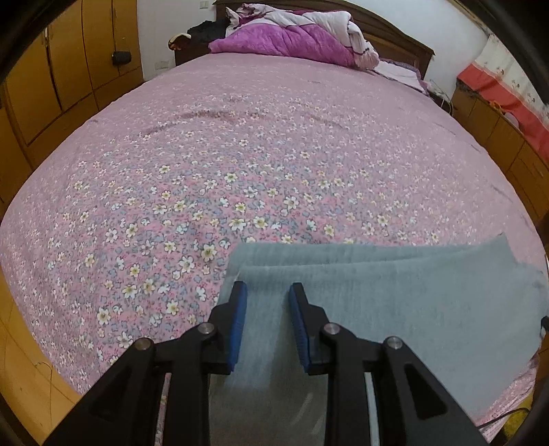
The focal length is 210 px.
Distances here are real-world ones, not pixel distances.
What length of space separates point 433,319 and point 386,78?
153.4 centimetres

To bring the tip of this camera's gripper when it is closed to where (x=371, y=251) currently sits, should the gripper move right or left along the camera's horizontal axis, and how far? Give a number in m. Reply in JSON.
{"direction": "right", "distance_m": 0.076}

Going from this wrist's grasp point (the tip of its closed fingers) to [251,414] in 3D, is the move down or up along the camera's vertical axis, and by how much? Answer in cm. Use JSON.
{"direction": "down", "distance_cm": 6.1}

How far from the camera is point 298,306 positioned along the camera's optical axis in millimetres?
96

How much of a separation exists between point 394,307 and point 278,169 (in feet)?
0.491

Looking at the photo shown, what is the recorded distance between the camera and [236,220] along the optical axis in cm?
15.1

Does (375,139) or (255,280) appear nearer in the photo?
(255,280)

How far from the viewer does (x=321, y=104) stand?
1.039 ft

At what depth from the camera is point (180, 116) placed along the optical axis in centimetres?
24.8

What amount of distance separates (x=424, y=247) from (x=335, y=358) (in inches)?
5.63

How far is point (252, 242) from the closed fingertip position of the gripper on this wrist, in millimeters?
32

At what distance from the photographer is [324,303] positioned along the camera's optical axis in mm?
118

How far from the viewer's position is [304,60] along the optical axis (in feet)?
2.554

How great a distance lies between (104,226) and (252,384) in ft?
0.527

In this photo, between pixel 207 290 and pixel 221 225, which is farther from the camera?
pixel 221 225

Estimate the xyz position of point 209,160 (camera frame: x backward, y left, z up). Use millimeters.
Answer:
(-189, 54, 71)

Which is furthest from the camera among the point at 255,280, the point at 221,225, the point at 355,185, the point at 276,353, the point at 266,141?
the point at 266,141

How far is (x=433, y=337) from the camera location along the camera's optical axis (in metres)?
0.102

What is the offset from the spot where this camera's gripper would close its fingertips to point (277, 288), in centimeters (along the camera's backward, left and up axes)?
(0.8, -0.7, 0.3)

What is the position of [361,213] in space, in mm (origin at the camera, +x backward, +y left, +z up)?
(-164, -80, 17)

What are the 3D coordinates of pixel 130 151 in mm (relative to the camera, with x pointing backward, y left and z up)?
(-197, 160, 98)

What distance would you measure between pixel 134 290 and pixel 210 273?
56 mm

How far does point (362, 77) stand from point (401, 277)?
0.989 m

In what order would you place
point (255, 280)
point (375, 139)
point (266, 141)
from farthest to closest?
point (375, 139), point (266, 141), point (255, 280)

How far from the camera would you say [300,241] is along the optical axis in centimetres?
14.4

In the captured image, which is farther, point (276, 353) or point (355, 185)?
point (355, 185)

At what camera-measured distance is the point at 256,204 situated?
161mm
